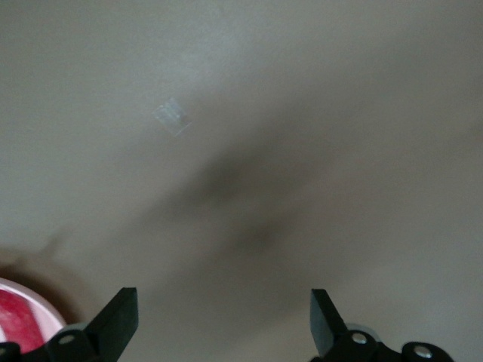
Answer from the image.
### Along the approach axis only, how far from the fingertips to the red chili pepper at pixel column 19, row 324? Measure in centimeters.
12.7 centimeters

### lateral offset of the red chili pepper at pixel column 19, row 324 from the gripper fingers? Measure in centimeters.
Left: 22.1 centimeters

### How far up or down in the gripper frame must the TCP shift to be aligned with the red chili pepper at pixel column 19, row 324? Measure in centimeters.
Down: 9.4 centimeters

